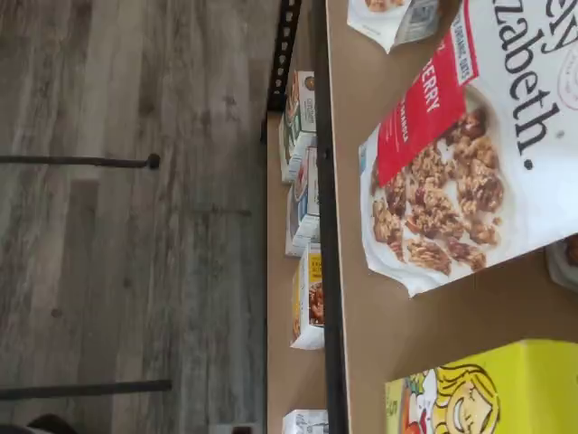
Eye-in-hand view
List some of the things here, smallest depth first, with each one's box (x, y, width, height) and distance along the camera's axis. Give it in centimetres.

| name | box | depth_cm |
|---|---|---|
| yellow box | [385, 340, 193, 94] | 19.6 |
| white granola bag | [359, 0, 219, 296] | 25.9 |
| small white box | [291, 243, 33, 107] | 81.9 |
| small white box | [285, 148, 35, 109] | 88.3 |
| small white box | [279, 71, 37, 113] | 94.4 |

